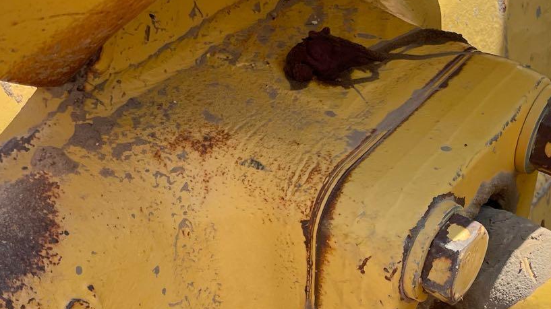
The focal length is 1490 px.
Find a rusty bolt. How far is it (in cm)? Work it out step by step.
Pixel: (454, 256)
Edges: (440, 299), (468, 215)
Size in the image = sqrt((468 - 440)^2 + (299 - 215)^2) = 89 px
Actual size ≈ 3.7 cm
Distance = focal length * actual size / size in the image = 1490 * 3.7 / 89 = 61.9 cm
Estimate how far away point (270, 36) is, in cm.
66.6
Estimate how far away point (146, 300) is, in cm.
61.5
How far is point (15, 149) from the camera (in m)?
0.592
